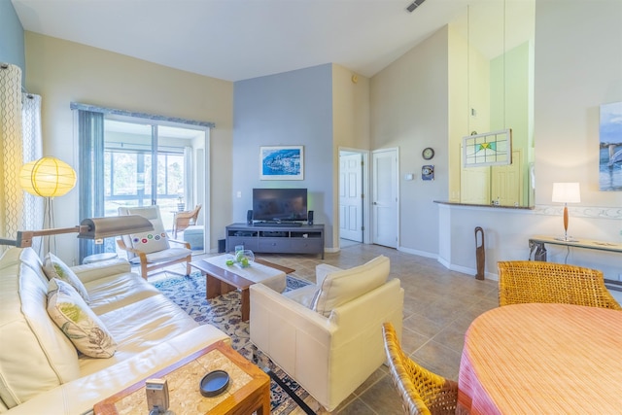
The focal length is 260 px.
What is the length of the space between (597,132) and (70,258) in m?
6.93

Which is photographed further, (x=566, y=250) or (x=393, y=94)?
(x=393, y=94)

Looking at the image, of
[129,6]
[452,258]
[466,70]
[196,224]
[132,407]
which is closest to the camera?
[132,407]

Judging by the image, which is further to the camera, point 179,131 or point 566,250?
point 179,131

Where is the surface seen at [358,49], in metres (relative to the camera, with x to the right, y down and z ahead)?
(0.83, -2.78, 4.56)

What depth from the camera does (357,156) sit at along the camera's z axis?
5.93 m

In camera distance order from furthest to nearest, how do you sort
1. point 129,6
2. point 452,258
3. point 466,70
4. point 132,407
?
point 466,70 > point 452,258 > point 129,6 > point 132,407

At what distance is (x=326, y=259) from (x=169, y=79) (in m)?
4.20

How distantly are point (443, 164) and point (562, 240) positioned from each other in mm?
2019

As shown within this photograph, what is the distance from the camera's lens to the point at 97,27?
3.45m

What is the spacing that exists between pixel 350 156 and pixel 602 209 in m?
4.09

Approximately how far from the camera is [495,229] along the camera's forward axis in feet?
11.9

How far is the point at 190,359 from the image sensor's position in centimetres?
112

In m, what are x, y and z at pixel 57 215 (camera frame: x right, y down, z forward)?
(-3.55, 0.11, 3.64)

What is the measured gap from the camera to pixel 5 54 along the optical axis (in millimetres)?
2543

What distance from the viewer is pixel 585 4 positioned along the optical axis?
293 centimetres

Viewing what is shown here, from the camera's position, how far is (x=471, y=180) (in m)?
5.13

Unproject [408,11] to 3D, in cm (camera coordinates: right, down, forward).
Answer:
(142, -286, 379)

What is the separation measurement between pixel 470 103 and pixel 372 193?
2536mm

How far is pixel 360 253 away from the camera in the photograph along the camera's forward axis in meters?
5.14

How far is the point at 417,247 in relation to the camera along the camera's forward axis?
5.01 m

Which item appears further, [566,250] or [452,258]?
[452,258]

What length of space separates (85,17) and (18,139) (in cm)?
198
